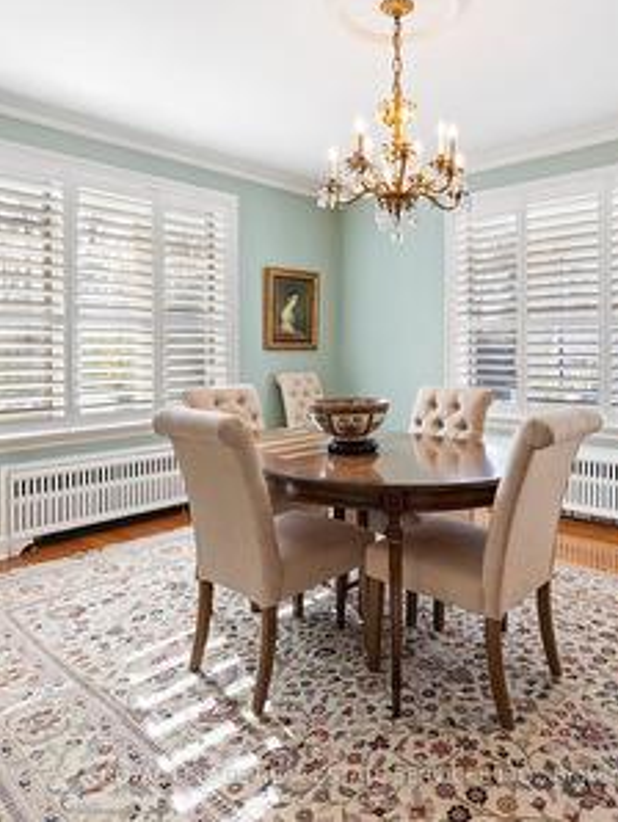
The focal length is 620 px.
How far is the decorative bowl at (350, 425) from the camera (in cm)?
267.2
